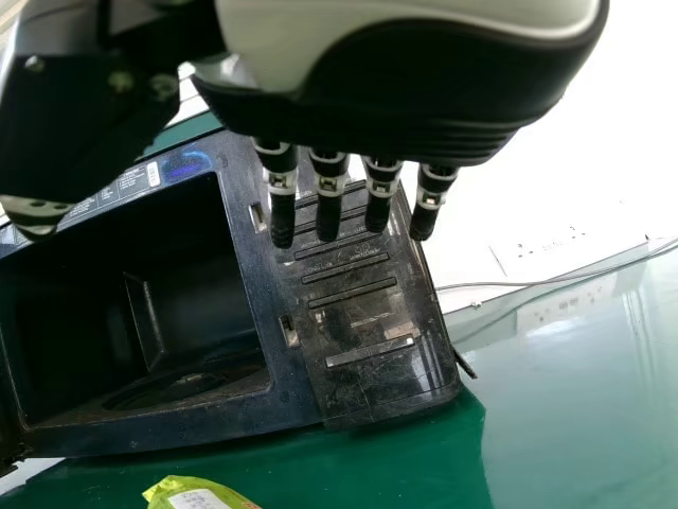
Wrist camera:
Hey, which is nearer the camera, point (532, 301) or point (288, 303)? Reply in plain English. -> Measured from the camera, the closer of point (532, 301) and point (288, 303) is point (288, 303).
Which has the larger depth value, point (272, 255) or point (516, 492)? Reply in plain English. -> Of the two, point (272, 255) and point (516, 492), the farther is point (272, 255).
How far from the camera would you say point (613, 48) is? Reply in plain English. -> Seen from the camera, point (613, 48) lies at a depth of 64.5 centimetres.
please estimate depth for point (146, 435)
Reply in plain English. -> Along the camera's viewing axis, point (146, 435) is 28.3 centimetres out.
What's the z-distance of point (206, 354) from the camera? Reply in plain English. -> Looking through the camera, point (206, 354) is about 55.2 centimetres away.
